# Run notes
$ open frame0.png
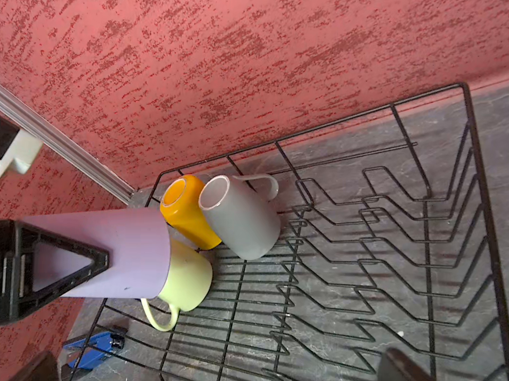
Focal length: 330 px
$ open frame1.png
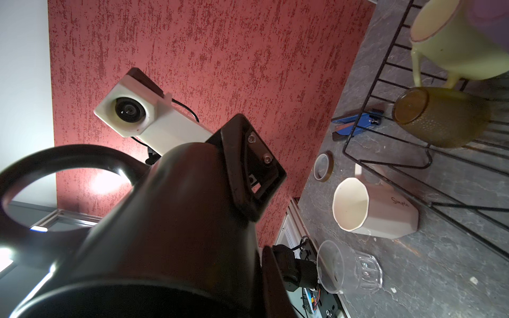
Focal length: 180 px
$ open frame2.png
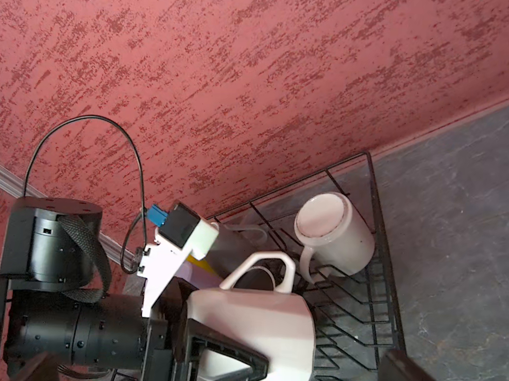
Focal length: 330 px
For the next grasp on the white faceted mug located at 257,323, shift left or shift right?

Right

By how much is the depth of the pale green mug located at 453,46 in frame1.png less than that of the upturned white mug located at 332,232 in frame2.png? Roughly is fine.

20 centimeters

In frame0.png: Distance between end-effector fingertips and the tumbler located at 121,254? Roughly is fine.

22 centimeters

